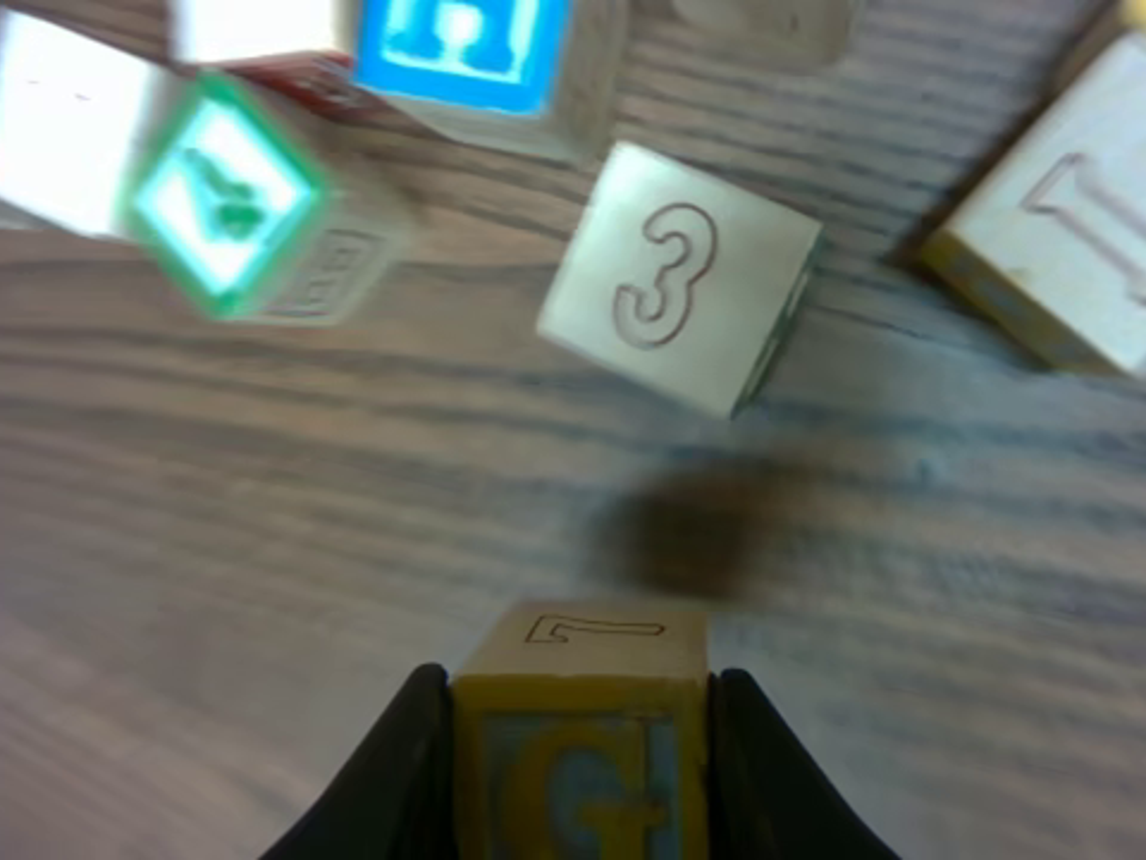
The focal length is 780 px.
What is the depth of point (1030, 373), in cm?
12.3
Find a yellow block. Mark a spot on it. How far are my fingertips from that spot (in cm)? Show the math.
Where the fingertips would meet: at (607, 711), depth ≈ 9.5 cm
Yellow block: at (581, 682), depth ≈ 8.0 cm
Forward = object depth - fingertip depth = 8.0 - 9.5 = -1.5 cm
Right of the fingertips ≈ -0.3 cm
Down from the fingertips ≈ -0.9 cm
Total distance = sqrt(forward^2 + right^2 + down^2) = sqrt((-1.5)^2 + (-0.3)^2 + (-0.9)^2) = 1.8 cm
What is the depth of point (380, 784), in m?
0.063
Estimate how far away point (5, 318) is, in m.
0.174
